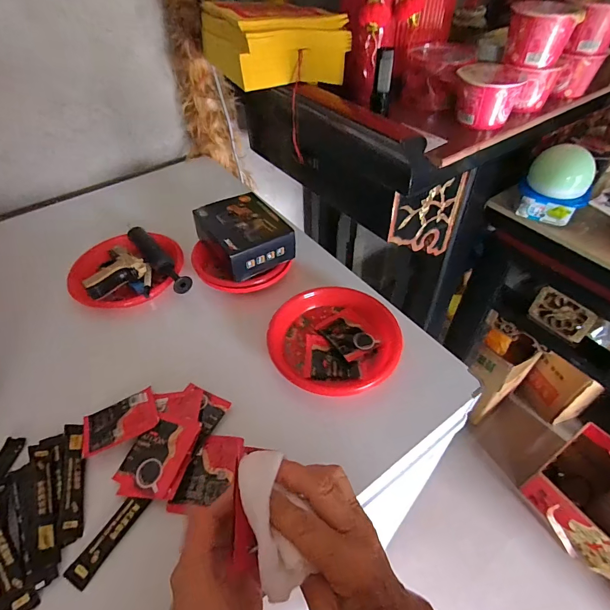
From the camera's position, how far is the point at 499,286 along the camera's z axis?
0.88 meters

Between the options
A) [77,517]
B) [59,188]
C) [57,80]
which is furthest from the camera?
[59,188]

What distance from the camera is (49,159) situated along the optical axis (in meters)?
0.74

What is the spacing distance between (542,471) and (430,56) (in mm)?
1153

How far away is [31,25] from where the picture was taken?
631mm

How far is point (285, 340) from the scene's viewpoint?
50.6cm

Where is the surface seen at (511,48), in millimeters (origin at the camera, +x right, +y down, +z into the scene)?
(313, -389, 584)

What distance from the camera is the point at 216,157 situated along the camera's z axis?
2.824ft

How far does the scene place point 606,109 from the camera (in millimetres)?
797

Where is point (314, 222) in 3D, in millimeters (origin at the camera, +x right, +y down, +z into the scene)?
(29, -259, 1202)

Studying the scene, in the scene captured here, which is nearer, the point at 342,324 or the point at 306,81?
the point at 342,324

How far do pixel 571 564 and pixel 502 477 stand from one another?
26.4 centimetres

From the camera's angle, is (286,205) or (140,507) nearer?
(140,507)

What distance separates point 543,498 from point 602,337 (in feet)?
1.74

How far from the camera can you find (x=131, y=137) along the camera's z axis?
0.81 m

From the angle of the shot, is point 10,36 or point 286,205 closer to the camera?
point 10,36

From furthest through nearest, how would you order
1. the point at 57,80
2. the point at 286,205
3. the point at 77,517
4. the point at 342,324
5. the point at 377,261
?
the point at 377,261, the point at 286,205, the point at 57,80, the point at 342,324, the point at 77,517

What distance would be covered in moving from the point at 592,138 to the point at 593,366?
49.5 cm

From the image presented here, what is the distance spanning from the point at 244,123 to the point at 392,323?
2.163 ft

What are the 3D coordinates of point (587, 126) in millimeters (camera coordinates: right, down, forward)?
(637, -401, 865)

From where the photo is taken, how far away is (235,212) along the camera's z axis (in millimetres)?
560

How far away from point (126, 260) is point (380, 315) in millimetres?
375

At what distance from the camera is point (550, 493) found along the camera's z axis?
1104 millimetres
